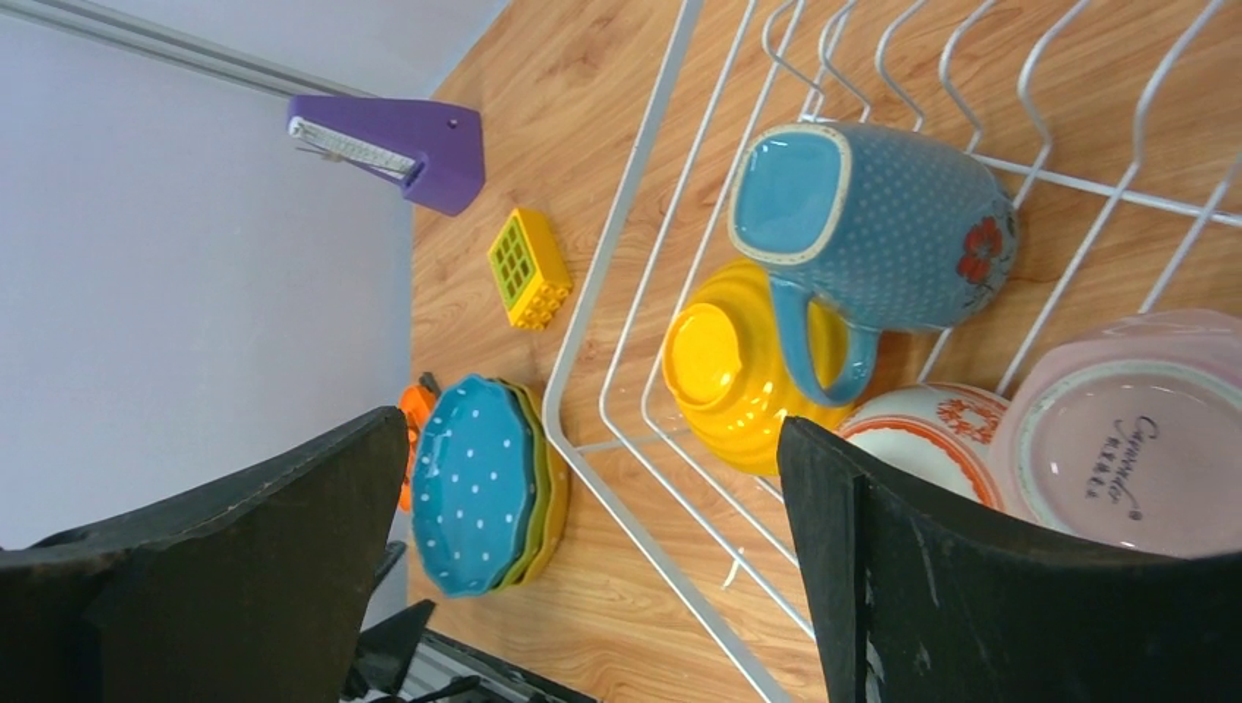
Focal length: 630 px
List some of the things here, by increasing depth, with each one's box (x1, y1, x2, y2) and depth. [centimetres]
- pink bowl: [989, 310, 1242, 557]; 13.5 cm
- blue mug: [729, 123, 1018, 406]; 21.4 cm
- white bowl: [838, 384, 1008, 511]; 23.6 cm
- white wire dish rack: [543, 0, 1242, 700]; 25.9 cm
- yellow cup: [662, 259, 851, 475]; 31.2 cm
- yellow plate: [494, 379, 568, 590]; 51.6 cm
- yellow toy block: [488, 208, 573, 330]; 55.5 cm
- blue plate: [412, 375, 536, 598]; 57.7 cm
- purple stapler: [287, 95, 485, 215]; 69.7 cm

